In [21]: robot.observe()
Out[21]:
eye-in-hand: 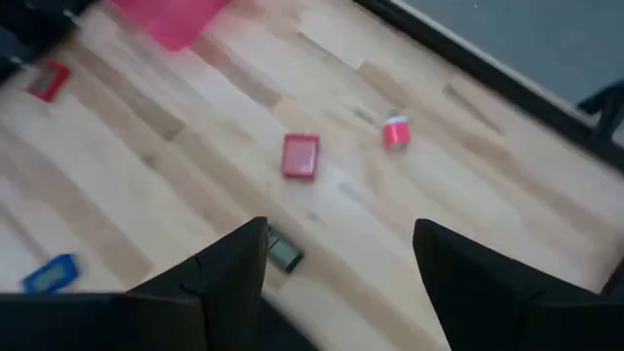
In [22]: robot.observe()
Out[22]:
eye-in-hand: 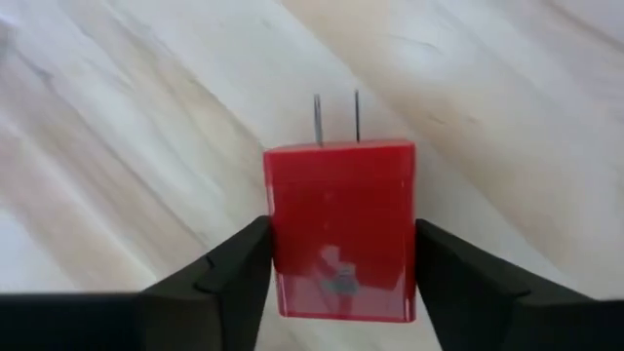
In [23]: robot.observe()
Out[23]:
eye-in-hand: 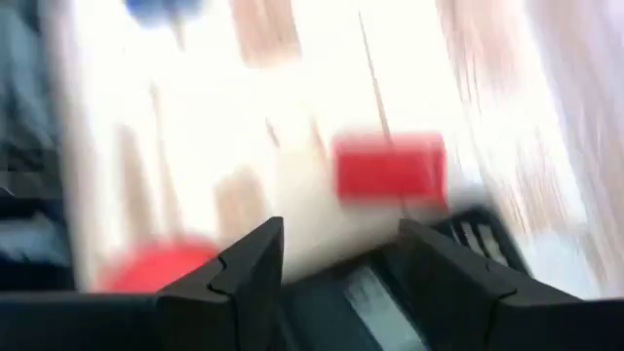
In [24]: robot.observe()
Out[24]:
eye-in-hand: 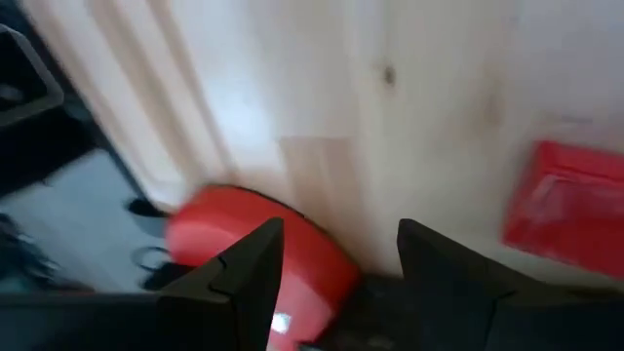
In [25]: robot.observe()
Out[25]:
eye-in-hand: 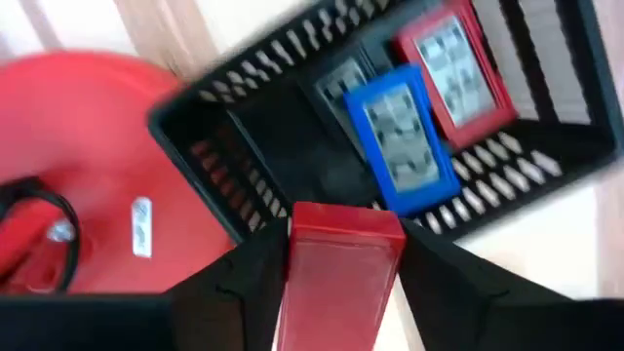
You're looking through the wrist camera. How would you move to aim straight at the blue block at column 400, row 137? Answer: 30 mm right, 22 mm up
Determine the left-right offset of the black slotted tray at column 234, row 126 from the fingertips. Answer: 51 mm left
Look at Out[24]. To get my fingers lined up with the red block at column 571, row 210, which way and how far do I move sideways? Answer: 67 mm right
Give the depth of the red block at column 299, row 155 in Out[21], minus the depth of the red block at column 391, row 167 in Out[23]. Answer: 230 mm
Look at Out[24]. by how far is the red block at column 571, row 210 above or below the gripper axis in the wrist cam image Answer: 13 mm up
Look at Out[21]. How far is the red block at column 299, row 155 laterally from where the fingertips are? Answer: 27 mm left
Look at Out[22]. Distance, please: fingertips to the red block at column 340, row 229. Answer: 16 mm
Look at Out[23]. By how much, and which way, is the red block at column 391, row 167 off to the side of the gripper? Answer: 36 mm right
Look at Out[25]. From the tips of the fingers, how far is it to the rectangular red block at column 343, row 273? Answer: 20 mm
